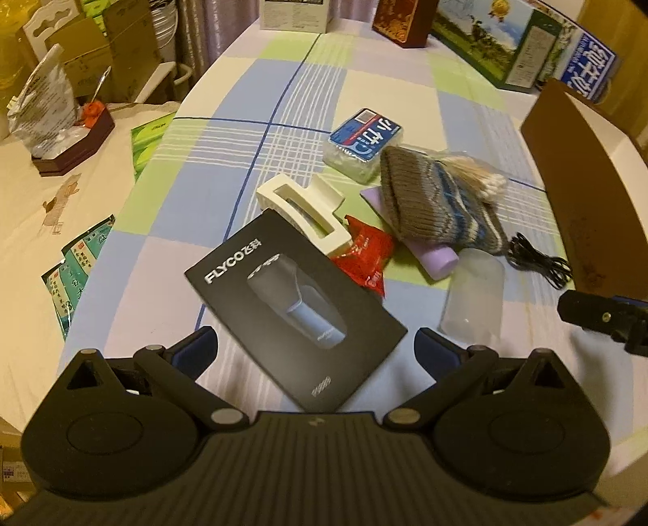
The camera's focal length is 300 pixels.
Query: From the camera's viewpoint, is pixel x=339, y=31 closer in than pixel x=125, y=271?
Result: Nope
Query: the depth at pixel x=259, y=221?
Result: 8.0 inches
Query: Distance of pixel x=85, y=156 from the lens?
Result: 25.0 inches
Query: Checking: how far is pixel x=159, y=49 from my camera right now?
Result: 37.7 inches
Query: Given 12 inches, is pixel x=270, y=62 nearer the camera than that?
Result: Nope
